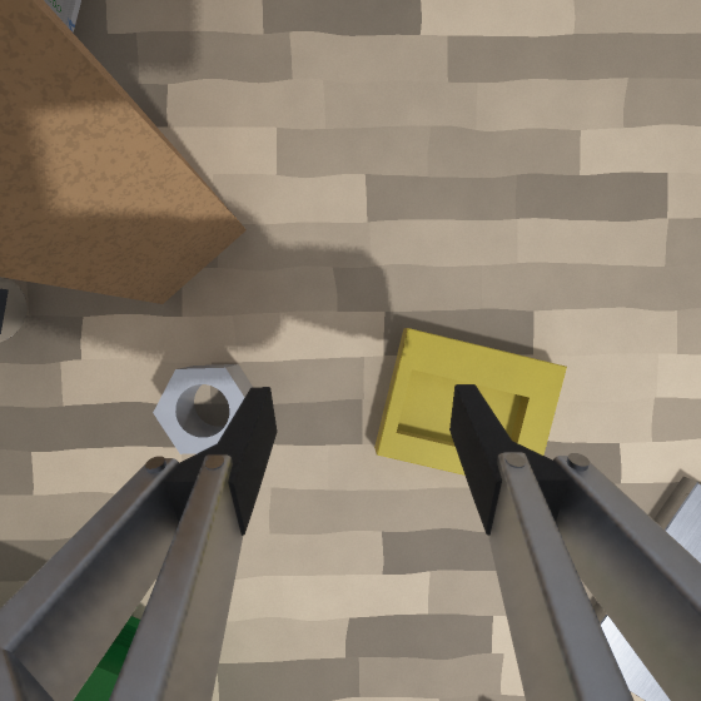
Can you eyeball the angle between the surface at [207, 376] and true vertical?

Around 90°

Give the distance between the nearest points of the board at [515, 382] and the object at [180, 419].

Around 6 cm

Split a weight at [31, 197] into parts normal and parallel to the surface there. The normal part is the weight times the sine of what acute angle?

Around 0°

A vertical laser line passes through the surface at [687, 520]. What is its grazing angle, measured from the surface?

Around 90°

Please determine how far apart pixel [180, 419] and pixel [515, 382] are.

Around 16 cm

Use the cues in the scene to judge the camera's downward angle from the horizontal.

Around 87°

